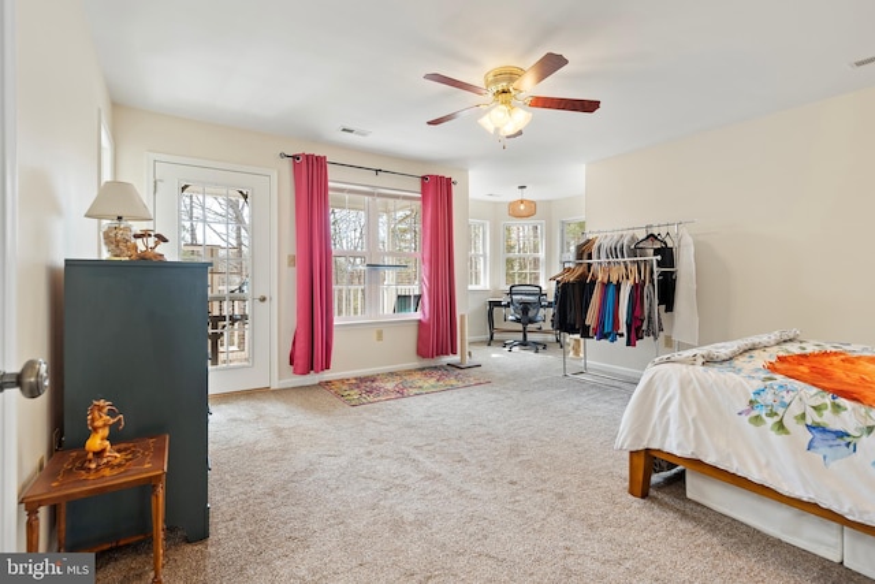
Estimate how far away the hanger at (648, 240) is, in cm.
421.9
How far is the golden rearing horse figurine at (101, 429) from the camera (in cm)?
145.7
